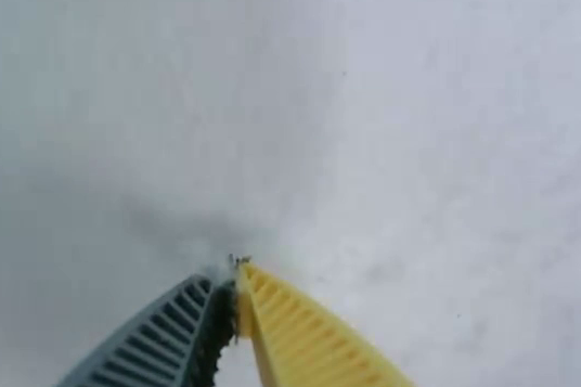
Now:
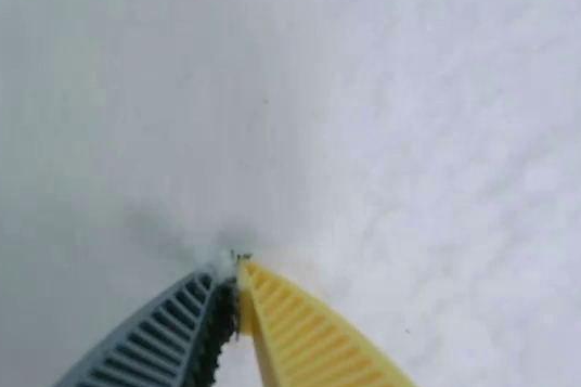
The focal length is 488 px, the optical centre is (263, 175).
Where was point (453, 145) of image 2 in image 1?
[524, 138]
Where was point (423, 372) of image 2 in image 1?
[463, 356]
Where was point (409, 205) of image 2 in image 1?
[472, 194]
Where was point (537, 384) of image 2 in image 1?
[569, 376]
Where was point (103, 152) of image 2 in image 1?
[172, 112]
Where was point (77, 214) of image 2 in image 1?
[140, 172]
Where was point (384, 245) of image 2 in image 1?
[442, 231]
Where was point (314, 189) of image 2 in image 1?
[380, 169]
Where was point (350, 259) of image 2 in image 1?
[407, 242]
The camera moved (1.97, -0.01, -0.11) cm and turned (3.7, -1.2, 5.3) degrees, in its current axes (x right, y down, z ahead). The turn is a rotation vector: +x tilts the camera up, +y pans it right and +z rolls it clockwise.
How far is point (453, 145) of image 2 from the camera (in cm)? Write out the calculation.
In image 1: (524, 138)
Lens distortion: small
Without the rotation = (524, 138) rotated by (-3.7, 1.2, -5.3) degrees = (533, 145)
Disparity in x = 533 - 453 = 80 px
Pixels from centre = 533 - 263 = 270 px
Depth = (focal length * move right - pixels from centre * move ahead) / disparity = (488 * 1.97 - 270 * (-0.11)) / 80 = (961.36 - (-29.7)) / 80 = 991.06 / 80 = 12.4 cm
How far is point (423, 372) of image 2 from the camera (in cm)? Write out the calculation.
In image 1: (463, 356)
Lens distortion: small
Without the rotation = (463, 356) rotated by (-3.7, 1.2, -5.3) degrees = (498, 374)
Disparity in x = 498 - 423 = 75 px
Pixels from centre = 498 - 263 = 235 px
Depth = (focal length * move right - pixels from centre * move ahead) / disparity = (488 * 1.97 - 235 * (-0.11)) / 75 = (961.36 - (-25.85)) / 75 = 987.21 / 75 = 13.2 cm
